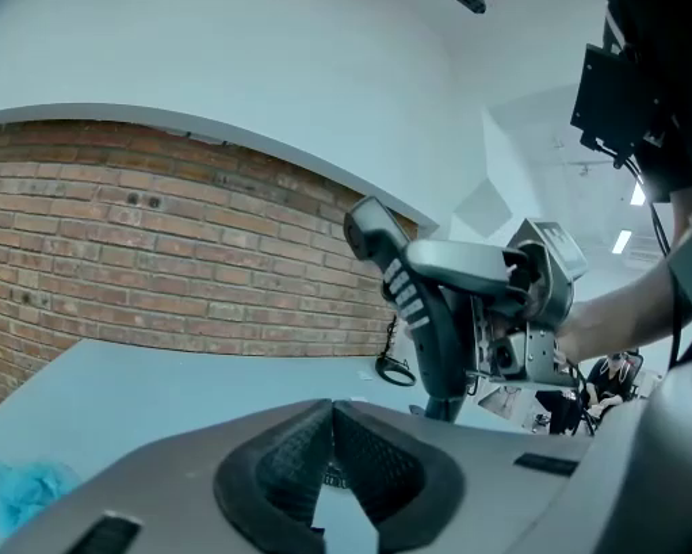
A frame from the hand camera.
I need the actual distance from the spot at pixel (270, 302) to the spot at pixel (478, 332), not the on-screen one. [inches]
Measured in 3D, the distance from the spot at pixel (270, 302) to the spot at pixel (478, 332) is 24.8 inches.
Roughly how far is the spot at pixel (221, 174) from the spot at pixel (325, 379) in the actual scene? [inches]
The straight-line distance between the spot at pixel (221, 174) and the spot at pixel (325, 379) is 29.0 inches.
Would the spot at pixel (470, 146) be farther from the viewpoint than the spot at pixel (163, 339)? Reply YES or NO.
YES
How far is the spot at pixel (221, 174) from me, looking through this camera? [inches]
The camera is separated from the spot at pixel (221, 174) by 21.8 inches.
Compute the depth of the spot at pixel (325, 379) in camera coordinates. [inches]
The spot at pixel (325, 379) sits 23.3 inches from the camera.
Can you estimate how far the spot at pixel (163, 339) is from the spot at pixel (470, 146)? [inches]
Between the spot at pixel (470, 146) and the spot at pixel (163, 339), the distance is 57.2 inches.
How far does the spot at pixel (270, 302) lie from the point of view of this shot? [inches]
The spot at pixel (270, 302) sits 26.2 inches from the camera.
